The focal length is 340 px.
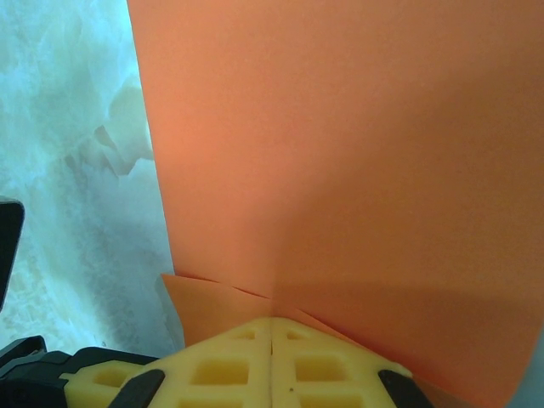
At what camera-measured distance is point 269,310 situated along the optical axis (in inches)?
3.63

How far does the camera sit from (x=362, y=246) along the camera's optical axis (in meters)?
0.070

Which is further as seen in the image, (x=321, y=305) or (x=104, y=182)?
(x=104, y=182)

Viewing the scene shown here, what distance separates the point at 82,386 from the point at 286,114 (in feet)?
0.348

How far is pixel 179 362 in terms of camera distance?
66 millimetres

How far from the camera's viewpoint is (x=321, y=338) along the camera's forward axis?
0.076 meters

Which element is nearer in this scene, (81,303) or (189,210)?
(189,210)

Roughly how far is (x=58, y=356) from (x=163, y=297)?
0.042 metres

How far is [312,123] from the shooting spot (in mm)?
69

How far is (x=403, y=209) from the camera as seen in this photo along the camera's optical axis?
62 mm

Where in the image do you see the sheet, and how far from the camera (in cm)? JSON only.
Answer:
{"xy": [340, 153], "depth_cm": 6.7}

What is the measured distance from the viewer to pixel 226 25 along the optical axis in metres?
0.076

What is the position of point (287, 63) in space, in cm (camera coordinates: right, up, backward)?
(0.3, 3.0, -6.9)

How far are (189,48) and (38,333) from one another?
287 millimetres

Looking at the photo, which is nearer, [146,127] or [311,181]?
[311,181]

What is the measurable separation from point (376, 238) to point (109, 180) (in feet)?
0.354

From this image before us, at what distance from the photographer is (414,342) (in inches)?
2.68

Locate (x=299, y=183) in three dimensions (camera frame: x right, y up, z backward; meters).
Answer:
(0.006, 0.005, -0.075)
